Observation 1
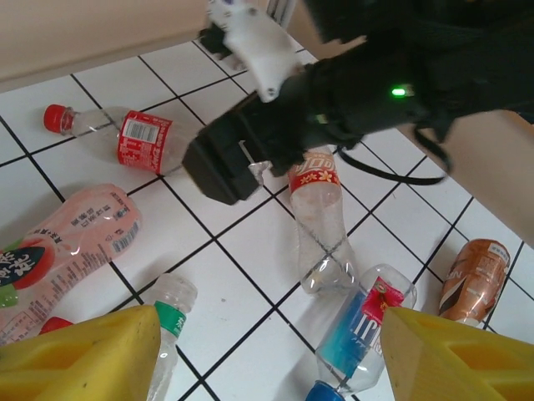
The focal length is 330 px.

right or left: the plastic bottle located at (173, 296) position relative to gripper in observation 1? left
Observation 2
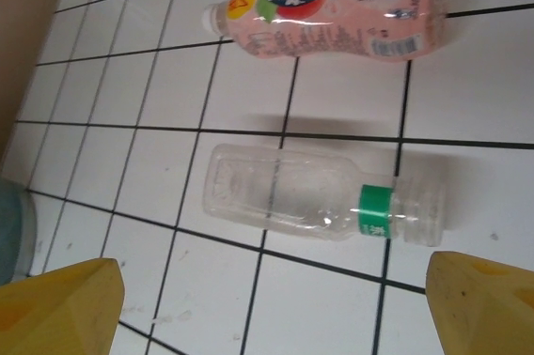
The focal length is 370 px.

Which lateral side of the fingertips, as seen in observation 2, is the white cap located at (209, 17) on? left
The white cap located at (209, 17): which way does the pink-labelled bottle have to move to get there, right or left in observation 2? left
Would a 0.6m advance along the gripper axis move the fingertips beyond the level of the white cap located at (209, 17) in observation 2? yep
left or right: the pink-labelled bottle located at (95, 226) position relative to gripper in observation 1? left
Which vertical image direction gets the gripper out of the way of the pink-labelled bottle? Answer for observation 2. down
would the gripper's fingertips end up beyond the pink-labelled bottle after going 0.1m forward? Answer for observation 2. nope
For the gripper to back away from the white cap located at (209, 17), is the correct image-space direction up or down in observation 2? down
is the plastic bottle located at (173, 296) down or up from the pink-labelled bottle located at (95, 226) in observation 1 down
